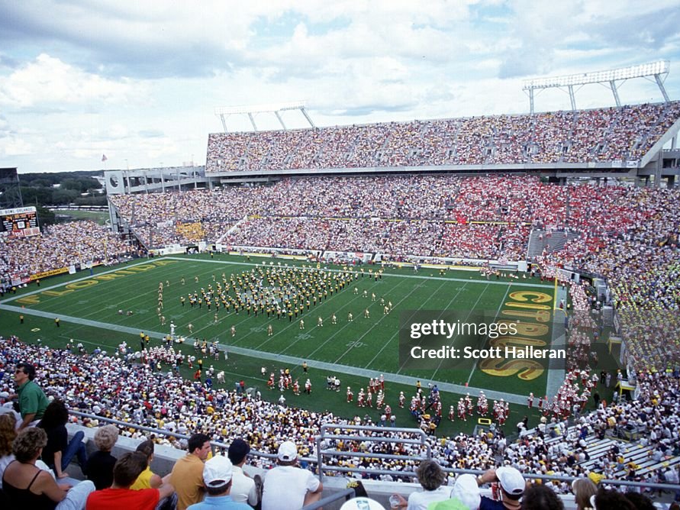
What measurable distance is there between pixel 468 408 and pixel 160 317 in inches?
634

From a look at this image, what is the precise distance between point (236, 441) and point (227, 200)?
5016 centimetres

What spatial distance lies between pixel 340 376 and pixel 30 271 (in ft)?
90.9

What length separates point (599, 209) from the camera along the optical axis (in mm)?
35035

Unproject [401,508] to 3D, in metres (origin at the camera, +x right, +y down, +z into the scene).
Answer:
(0.47, 1.96, 3.66)

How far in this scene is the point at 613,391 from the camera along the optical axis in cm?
1530

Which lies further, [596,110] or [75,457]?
[596,110]

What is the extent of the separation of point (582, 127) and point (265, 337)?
122ft

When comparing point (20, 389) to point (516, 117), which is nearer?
point (20, 389)

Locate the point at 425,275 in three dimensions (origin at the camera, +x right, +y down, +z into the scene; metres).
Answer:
(5.58, 1.37, 31.09)

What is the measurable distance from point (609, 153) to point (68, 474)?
1746 inches

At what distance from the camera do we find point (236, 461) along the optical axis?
357cm

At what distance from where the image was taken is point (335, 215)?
44.4m

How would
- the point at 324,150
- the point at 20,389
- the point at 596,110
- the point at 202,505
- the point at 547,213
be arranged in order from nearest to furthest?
1. the point at 202,505
2. the point at 20,389
3. the point at 547,213
4. the point at 596,110
5. the point at 324,150

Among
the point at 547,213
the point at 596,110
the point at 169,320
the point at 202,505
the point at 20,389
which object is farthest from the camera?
the point at 596,110

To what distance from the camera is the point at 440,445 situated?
36.4 ft

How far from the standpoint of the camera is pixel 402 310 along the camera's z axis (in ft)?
79.4

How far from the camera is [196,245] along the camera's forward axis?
41925 mm

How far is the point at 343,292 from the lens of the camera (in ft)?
90.5

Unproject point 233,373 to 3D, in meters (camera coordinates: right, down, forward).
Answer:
(-3.97, 4.43, 17.44)

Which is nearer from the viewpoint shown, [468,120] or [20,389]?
[20,389]

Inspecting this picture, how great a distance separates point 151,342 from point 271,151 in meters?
39.7

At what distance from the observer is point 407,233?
128 ft
